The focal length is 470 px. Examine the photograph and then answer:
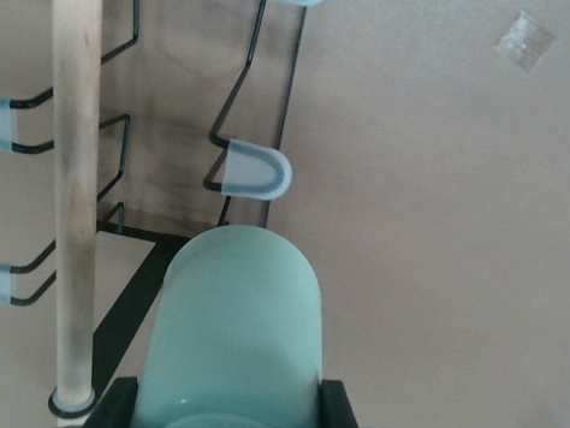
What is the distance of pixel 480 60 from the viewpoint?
292mm

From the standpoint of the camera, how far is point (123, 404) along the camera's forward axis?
134mm

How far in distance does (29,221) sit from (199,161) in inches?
5.72

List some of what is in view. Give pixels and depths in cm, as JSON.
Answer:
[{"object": "grey-tipped peg", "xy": [254, 171], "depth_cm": 16.8}, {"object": "pale green cup", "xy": [230, 351], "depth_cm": 13.6}, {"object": "wooden bar", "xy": [76, 171], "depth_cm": 14.4}]

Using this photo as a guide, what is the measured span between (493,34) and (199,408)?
273 mm

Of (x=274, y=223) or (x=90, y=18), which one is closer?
(x=90, y=18)

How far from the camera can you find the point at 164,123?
12.35 inches

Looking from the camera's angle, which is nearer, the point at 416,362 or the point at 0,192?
the point at 0,192

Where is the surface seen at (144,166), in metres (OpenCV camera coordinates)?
(-0.099, -0.033, 0.326)

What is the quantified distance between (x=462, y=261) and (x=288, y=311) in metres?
0.22

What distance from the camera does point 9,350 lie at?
1.305 feet

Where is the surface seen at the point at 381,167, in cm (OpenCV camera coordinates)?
(6.5, -3.1, 32.1)

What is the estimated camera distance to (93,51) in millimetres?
132

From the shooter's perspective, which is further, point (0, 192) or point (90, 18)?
point (0, 192)

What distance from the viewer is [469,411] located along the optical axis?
0.40 m

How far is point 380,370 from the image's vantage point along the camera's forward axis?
0.39 metres

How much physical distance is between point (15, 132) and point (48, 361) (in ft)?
1.00

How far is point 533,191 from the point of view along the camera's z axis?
1.058 feet
